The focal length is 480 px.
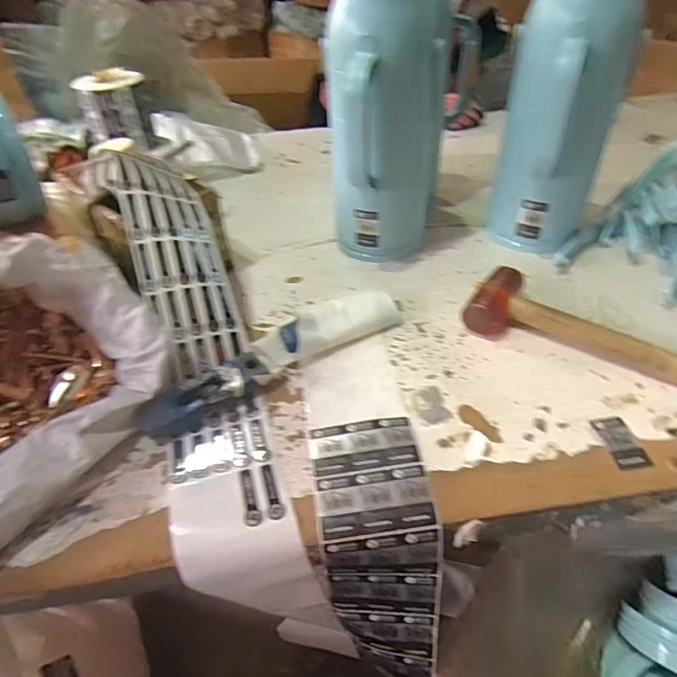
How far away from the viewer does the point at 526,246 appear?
0.680 m

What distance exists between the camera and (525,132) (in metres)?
0.598

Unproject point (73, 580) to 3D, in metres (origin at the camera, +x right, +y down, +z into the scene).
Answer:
(-0.208, 0.190, 0.376)

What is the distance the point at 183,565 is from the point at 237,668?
50.1 cm

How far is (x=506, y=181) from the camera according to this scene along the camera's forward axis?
25.61 inches

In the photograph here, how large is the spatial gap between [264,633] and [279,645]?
31 millimetres

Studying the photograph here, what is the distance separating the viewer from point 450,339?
561mm

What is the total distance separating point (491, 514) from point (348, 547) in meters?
0.124

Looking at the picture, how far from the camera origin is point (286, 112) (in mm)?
1524

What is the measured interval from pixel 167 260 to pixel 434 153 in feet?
1.264

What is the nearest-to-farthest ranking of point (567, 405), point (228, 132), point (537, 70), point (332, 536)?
point (332, 536) < point (567, 405) < point (537, 70) < point (228, 132)

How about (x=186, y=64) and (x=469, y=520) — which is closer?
(x=469, y=520)

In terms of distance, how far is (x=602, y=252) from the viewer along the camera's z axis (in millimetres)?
680

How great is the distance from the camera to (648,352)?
0.489m

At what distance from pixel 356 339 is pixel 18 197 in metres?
0.387

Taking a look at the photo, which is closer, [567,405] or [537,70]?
[567,405]

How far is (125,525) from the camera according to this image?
15.84 inches

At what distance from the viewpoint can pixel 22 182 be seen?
491 millimetres

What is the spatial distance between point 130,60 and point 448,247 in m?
1.018

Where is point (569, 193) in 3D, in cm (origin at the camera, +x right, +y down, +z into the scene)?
(30.9, -19.4, 64.0)

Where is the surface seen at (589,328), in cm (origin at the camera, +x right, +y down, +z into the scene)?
(27.5, -1.1, 52.5)

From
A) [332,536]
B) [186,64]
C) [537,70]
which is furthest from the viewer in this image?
[186,64]

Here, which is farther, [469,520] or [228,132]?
[228,132]
